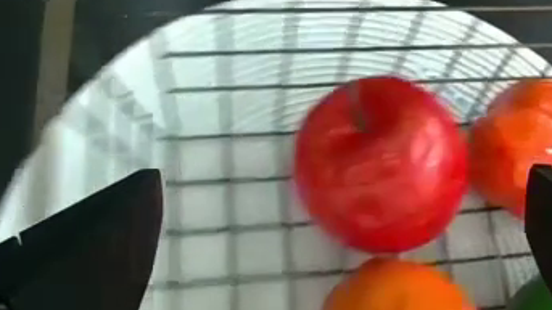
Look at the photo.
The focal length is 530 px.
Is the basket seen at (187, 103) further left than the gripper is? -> Yes
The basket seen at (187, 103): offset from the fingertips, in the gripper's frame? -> Left by 7.6 cm, down by 4.4 cm, forward by 17.8 cm
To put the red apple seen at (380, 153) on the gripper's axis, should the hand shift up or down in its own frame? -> Down
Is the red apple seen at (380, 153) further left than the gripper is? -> No
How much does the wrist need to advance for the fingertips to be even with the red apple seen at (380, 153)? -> 9.5 cm
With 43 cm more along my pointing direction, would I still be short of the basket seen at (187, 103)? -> No
